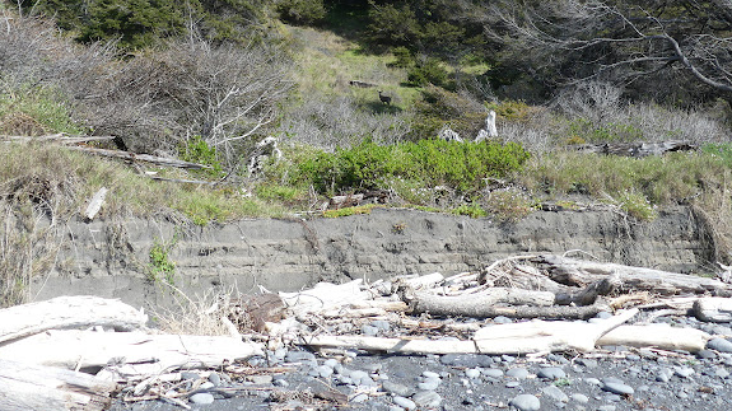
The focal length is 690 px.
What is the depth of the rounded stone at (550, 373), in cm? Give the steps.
Edge pixels: (537, 374), (566, 374)
Real size ≈ 23.4 cm
Size in the image = 566 − 537 = 29 px
Depth = focal length × real size / size in the image = 690 × 23.4 / 29 = 556.8 cm
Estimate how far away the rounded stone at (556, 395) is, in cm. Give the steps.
Edge pixels: (544, 386), (567, 402)
Real size ≈ 21.2 cm
Size in the image = √((567 − 544)² + (402 − 386)²) = 28 px
Depth = focal length × real size / size in the image = 690 × 21.2 / 28 = 522.4 cm
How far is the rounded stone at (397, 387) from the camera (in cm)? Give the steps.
Edge pixels: (381, 385), (413, 394)
Real size ≈ 25.2 cm
Size in the image = √((413 − 381)² + (394 − 385)²) = 33 px
Depth = focal length × real size / size in the image = 690 × 25.2 / 33 = 526.9 cm
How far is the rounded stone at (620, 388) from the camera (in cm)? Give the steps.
Edge pixels: (602, 383), (634, 392)
Real size ≈ 25.3 cm
Size in the image = √((634 − 602)² + (392 − 383)²) = 33 px
Depth = focal length × real size / size in the image = 690 × 25.3 / 33 = 529.0 cm
